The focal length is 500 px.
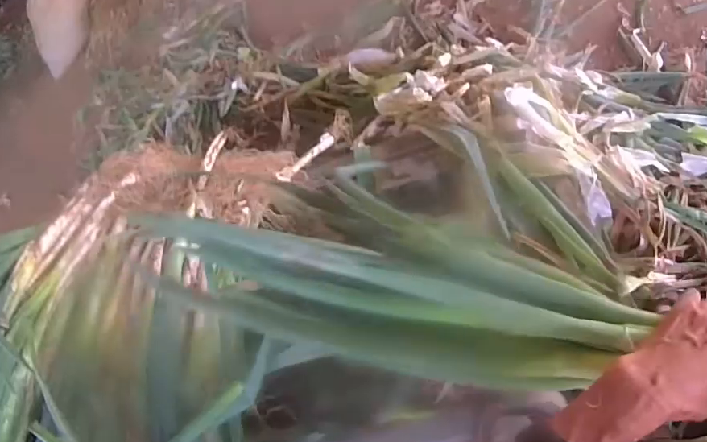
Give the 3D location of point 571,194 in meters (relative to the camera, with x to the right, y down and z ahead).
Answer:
(0.325, -0.037, 0.695)

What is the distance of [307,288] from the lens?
1.490 ft

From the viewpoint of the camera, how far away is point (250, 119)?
1385mm

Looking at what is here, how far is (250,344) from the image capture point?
20.98 inches

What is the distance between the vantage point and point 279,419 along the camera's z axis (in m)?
0.951

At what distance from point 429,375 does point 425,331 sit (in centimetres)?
4.7

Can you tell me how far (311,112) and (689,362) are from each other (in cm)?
118.7

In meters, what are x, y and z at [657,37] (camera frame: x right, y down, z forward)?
(0.825, -0.504, 1.113)

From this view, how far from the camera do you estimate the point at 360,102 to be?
4.034 ft

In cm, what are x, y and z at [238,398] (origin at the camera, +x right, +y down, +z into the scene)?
(-14.9, 21.6, 57.4)

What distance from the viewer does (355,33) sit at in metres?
1.438

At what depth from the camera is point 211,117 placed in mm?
1445

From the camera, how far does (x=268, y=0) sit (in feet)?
5.739

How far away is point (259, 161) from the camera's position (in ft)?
2.742
